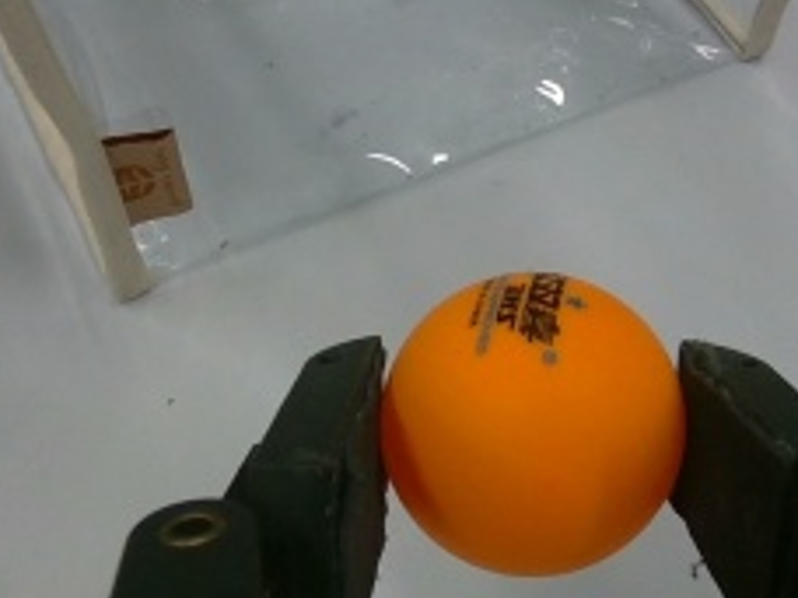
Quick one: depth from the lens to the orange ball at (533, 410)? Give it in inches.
2.8 inches.
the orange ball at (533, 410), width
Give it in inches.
1.3 inches.
